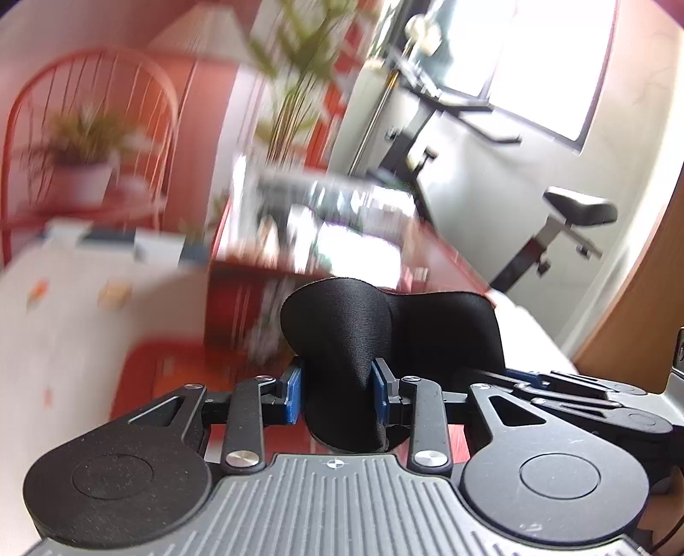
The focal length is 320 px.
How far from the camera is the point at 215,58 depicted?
53.0 centimetres

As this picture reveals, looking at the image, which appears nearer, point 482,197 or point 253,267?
point 253,267

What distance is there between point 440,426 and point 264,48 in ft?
2.67

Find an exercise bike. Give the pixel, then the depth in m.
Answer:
[573,223], 0.688 m

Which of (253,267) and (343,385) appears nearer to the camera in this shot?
(343,385)

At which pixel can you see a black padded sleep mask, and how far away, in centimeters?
(342, 334), 14.0 centimeters

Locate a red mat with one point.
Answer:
(158,364)

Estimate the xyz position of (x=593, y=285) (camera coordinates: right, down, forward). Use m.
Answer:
(0.918, -0.014, 0.864)

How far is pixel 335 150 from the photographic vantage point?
136.6cm

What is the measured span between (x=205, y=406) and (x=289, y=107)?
834 millimetres

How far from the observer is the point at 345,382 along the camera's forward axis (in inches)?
5.33

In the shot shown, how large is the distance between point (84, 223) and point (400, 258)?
669 mm

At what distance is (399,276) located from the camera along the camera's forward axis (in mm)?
400

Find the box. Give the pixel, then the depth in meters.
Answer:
[265,257], 0.250 meters

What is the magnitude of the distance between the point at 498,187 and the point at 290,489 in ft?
4.25

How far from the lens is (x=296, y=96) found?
2.400ft

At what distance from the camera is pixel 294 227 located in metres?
0.36

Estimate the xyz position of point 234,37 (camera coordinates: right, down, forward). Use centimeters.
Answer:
(-22.5, -56.0, 52.0)

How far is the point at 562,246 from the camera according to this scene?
3.175ft

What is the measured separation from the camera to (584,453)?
4.9cm

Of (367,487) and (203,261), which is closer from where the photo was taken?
(367,487)
